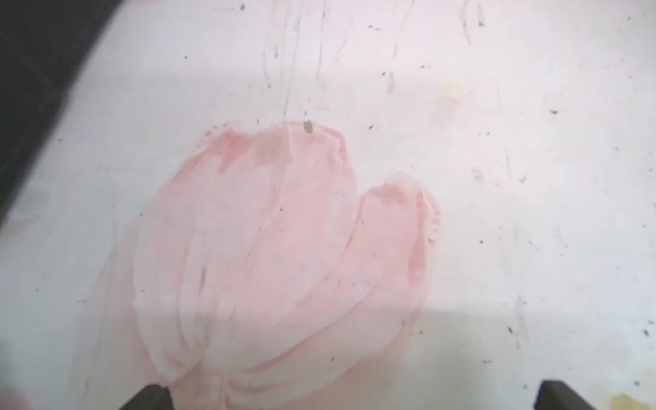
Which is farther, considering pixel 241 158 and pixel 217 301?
pixel 241 158

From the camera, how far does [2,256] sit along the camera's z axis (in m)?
0.151

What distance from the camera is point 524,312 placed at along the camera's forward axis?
4.94 inches

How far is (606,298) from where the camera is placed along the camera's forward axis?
125 mm

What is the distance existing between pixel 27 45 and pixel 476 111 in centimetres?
18.4

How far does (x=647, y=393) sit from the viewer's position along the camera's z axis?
0.112 metres

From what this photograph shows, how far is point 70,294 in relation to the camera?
14.2cm

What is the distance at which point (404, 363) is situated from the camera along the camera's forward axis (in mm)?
123

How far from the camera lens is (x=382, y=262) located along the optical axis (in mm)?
137

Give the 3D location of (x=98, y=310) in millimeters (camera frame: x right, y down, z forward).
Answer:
(-78, 34, 139)

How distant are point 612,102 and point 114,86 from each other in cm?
22.8

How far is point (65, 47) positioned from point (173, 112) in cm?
5.3

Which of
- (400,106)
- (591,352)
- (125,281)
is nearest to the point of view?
(591,352)

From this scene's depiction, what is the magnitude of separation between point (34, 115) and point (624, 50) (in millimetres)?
265

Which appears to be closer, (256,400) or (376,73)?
(256,400)

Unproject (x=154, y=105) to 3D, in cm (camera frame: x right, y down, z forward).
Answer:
(-7.8, -4.3, 17.8)

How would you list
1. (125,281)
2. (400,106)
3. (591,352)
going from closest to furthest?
(591,352) < (125,281) < (400,106)

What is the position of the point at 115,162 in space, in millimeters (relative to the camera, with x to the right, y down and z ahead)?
(-88, -17, 166)

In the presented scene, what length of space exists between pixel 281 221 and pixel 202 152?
0.047m

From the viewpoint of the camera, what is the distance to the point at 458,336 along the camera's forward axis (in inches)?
4.90

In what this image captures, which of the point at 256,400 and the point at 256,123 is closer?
the point at 256,400

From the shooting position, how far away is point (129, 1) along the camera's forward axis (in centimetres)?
21.2

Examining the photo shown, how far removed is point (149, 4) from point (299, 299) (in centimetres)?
17.5
